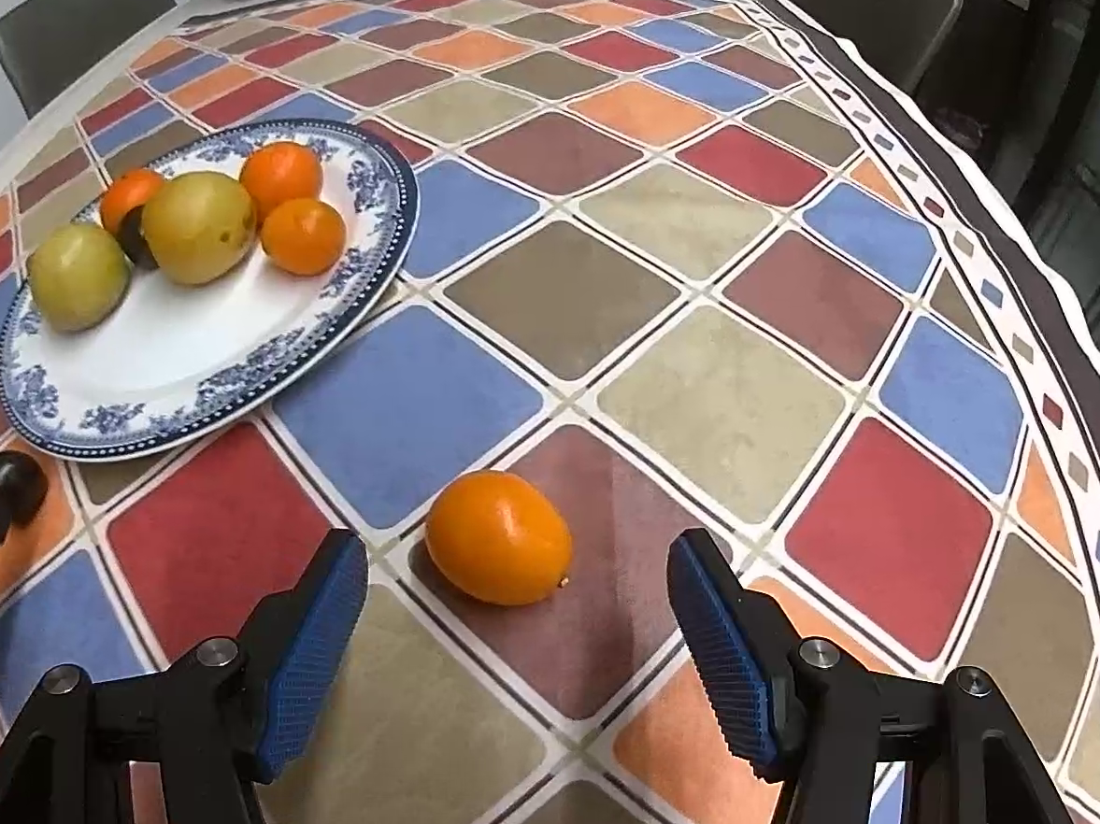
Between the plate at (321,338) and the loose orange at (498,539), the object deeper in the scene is the plate.
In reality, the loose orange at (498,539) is 37 millimeters wide.
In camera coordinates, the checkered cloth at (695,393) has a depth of 185 millimeters.
